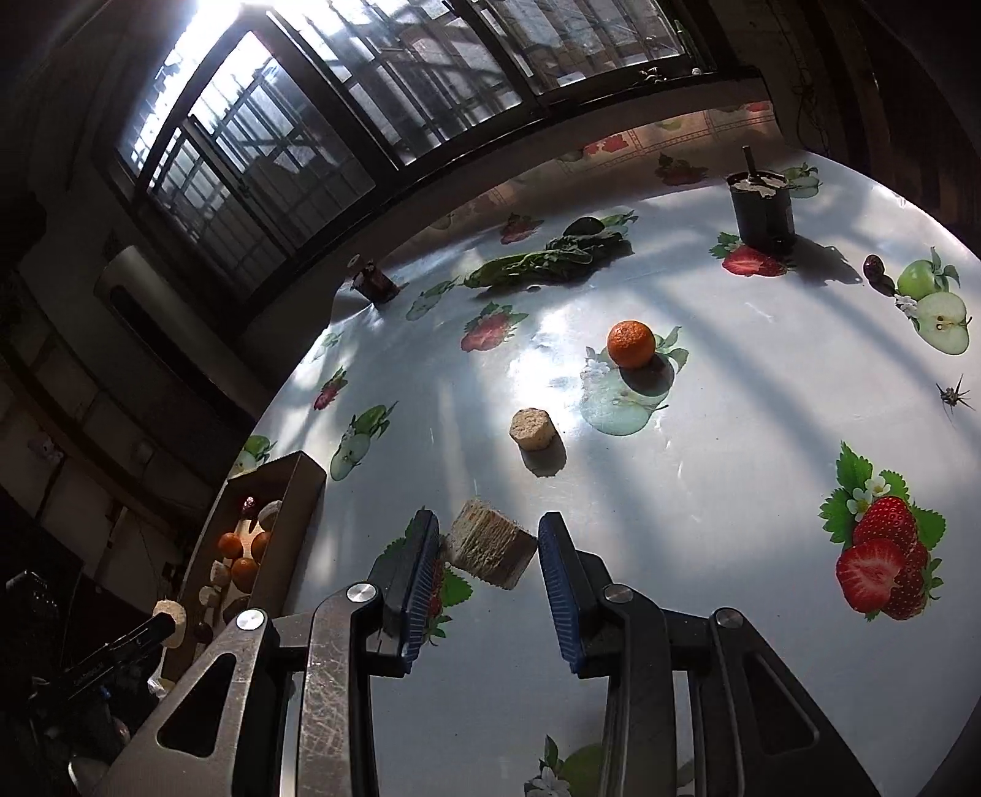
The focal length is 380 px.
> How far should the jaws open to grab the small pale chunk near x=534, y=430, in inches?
About 1.0 inches.
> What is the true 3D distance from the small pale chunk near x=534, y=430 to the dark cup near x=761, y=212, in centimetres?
About 26.5 centimetres.
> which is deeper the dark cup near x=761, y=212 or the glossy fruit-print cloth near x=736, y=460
The dark cup.
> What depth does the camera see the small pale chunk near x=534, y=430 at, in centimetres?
About 22.5 centimetres.
